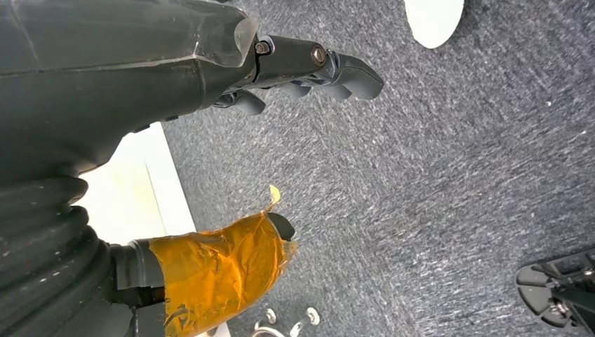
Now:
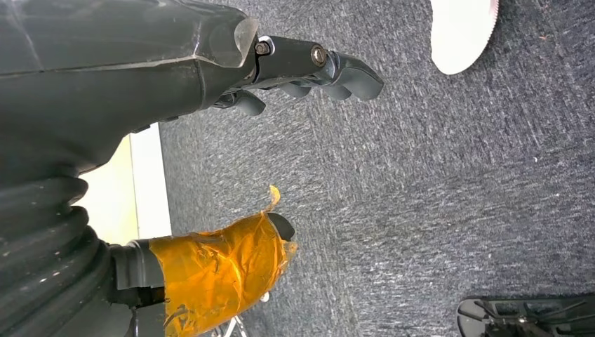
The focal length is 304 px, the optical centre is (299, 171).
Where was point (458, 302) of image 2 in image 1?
[514, 273]
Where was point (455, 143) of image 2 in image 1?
[461, 112]
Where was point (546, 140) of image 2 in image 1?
[554, 81]
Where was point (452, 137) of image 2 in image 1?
[457, 106]
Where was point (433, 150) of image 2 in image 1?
[443, 125]
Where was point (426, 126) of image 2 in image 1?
[428, 103]
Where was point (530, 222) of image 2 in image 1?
[564, 169]
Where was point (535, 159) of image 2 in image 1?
[548, 103]
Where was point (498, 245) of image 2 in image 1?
[538, 201]
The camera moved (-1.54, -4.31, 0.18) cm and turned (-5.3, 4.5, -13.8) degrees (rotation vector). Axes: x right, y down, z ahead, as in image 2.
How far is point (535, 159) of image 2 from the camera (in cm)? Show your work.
In image 1: (548, 103)
Lens distortion: small
Without the rotation = (548, 103) rotated by (5.3, -4.5, 13.8) degrees = (526, 135)
Parallax in y = 135 - 159 = -24 px
Pixels from centre = 135 - 171 = -36 px
Depth = (focal length * move down - pixels from centre * move ahead) / parallax = (304 * (-4.31) - (-36) * 0.18) / (-24) = (-1310.24 - (-6.48)) / (-24) = -1303.76 / (-24) = 54.3 cm
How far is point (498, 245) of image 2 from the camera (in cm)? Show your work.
In image 1: (538, 201)
Lens distortion: small
Without the rotation = (538, 201) rotated by (5.3, -4.5, 13.8) degrees = (489, 222)
Parallax in y = 222 - 245 = -23 px
Pixels from centre = 222 - 171 = 51 px
Depth = (focal length * move down - pixels from centre * move ahead) / parallax = (304 * (-4.31) - 51 * 0.18) / (-23) = (-1310.24 - 9.18) / (-23) = -1319.42 / (-23) = 57.4 cm
